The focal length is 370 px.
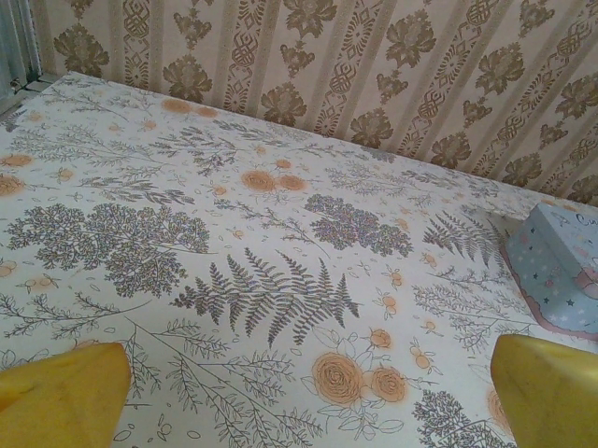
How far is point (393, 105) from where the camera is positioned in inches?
21.55

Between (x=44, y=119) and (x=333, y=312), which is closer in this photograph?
(x=333, y=312)

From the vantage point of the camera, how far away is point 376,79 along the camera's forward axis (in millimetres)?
522

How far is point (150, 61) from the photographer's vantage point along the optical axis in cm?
50.2

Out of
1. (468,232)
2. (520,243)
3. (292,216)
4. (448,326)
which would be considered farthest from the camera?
(468,232)

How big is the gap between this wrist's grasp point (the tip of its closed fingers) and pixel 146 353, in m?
0.20

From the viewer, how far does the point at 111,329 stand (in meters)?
0.25

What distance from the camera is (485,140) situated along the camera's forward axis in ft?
1.92

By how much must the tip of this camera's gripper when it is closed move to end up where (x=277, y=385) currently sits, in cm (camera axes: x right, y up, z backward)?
(-2.0, -7.9, -16.2)

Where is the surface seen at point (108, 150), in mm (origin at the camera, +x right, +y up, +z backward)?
(-210, 80, -393)

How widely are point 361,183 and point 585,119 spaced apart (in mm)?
390

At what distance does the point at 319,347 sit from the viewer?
28.7cm

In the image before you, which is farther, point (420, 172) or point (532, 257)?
point (420, 172)

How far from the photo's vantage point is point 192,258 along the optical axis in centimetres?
31.8

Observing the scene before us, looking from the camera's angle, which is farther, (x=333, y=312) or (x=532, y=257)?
(x=532, y=257)

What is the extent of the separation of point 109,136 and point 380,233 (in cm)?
32.9

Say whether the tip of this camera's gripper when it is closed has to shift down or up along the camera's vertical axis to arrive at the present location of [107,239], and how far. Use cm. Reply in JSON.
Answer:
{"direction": "up", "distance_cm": 2.2}

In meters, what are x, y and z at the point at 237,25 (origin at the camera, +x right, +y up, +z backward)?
(-0.085, 0.261, -0.475)

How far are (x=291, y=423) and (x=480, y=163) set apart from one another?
54.0 cm

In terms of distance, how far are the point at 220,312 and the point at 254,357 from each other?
45 mm

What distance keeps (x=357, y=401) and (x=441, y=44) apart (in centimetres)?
46.4

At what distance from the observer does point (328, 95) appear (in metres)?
0.54

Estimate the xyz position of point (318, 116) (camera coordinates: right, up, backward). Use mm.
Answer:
(24, 166, -557)

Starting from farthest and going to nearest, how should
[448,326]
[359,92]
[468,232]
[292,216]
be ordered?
[359,92] → [468,232] → [292,216] → [448,326]

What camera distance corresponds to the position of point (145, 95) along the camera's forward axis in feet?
1.64

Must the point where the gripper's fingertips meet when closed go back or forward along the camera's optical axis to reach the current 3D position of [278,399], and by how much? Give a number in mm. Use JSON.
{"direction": "forward", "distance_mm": 155}

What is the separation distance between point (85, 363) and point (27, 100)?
51.6 cm
